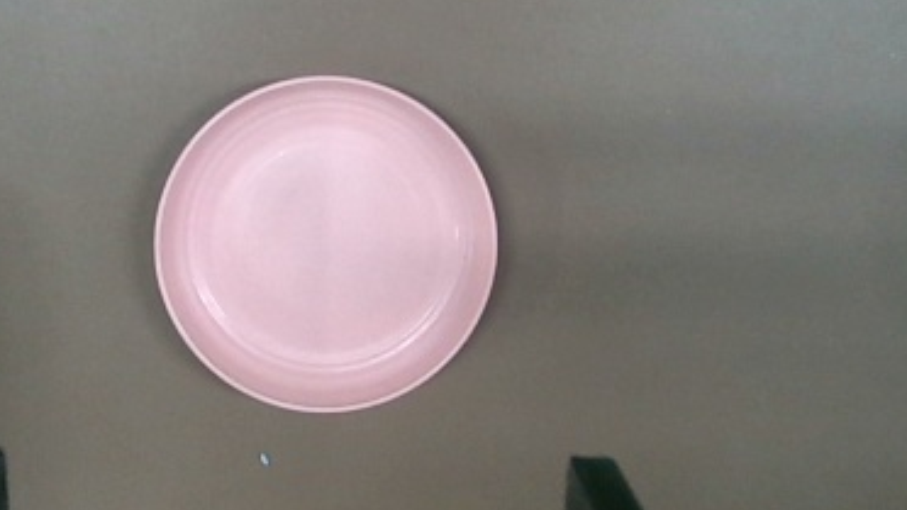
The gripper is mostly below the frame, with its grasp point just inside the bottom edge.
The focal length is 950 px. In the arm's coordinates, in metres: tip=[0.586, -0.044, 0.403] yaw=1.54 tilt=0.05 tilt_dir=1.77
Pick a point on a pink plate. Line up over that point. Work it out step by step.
Pink plate: pixel (327, 235)
Spot straight below the gripper: (301, 202)
Offset right in the image ≈ 0.016 m
Offset up in the image ≈ -0.021 m
Image right, in the arm's axes = (cos(yaw), sin(yaw)) = (cos(1.54), sin(1.54)) = (0.031, 1.000)
Image up, in the arm's axes = (-sin(yaw), cos(yaw)) = (-1.000, 0.031)
Move = offset right * image right + offset up * image up = 0.016 * (0.031, 1.000) + (-0.021) * (-1.000, 0.031) = (0.021, 0.015) m
Target = tip + move = (0.586, -0.044) + (0.021, 0.015) = (0.607, -0.029) m
Distance to move = sqrt(0.021^2 + 0.015^2) = 0.026 m
Lined up before the move (within 0.02 m)? 0.026 >= 0.02, so no
